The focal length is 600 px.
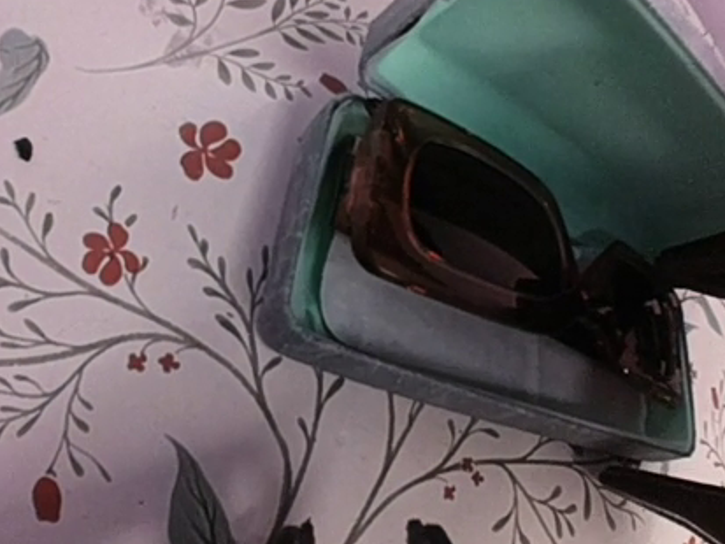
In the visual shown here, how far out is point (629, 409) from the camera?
0.19 meters

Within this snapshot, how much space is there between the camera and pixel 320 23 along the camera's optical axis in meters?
0.17

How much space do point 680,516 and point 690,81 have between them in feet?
0.36

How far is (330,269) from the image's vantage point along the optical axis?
126 millimetres

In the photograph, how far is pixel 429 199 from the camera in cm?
13.6

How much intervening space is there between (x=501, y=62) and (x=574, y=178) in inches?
1.93

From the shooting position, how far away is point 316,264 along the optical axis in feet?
0.41

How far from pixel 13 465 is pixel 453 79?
129 mm

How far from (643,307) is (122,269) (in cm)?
15.6

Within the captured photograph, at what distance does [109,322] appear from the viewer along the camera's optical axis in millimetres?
110

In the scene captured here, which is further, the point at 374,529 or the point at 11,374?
the point at 374,529

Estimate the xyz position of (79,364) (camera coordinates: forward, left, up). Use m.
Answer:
(0.104, 0.053, -0.018)

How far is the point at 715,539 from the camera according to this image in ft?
0.40

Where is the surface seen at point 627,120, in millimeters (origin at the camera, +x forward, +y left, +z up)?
(141, -69, 39)

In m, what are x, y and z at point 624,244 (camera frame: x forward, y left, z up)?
(0.175, -0.082, 0.008)

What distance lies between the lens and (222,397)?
0.389 ft

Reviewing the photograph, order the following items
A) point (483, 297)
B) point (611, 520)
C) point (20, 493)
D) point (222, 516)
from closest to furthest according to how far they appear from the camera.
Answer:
point (20, 493) → point (222, 516) → point (483, 297) → point (611, 520)

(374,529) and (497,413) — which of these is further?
(497,413)

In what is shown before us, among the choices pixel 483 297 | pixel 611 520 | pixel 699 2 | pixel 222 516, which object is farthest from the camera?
pixel 699 2

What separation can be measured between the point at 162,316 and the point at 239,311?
0.02 meters

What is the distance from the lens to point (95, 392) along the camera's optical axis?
104 mm

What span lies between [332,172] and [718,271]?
5.29 inches

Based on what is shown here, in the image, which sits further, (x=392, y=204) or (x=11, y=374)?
(x=392, y=204)
